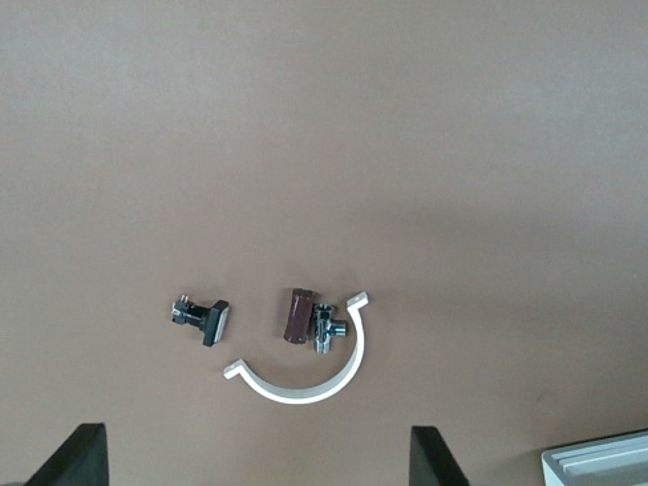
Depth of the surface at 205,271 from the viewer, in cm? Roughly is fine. 61
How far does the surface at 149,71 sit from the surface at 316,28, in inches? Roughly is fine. 7
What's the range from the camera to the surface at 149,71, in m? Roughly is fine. 0.56
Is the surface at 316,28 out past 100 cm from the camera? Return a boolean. false
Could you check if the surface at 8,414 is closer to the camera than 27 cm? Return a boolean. false
